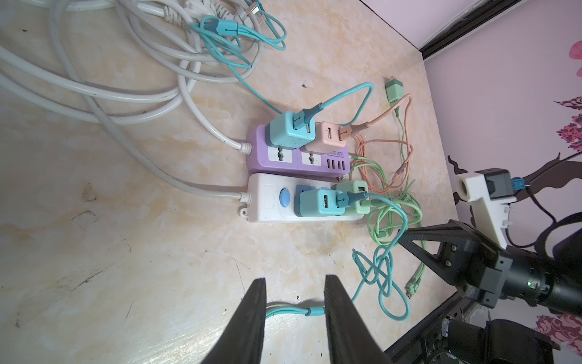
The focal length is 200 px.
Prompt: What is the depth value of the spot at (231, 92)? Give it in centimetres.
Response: around 26.0 cm

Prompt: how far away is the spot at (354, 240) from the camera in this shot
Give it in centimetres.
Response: around 34.0 cm

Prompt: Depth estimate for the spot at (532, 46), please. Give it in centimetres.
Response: around 55.9 cm

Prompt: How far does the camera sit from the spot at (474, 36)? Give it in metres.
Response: around 0.662 m

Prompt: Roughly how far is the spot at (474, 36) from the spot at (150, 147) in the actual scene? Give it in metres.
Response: around 0.950 m

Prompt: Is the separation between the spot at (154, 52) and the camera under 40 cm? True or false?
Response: true

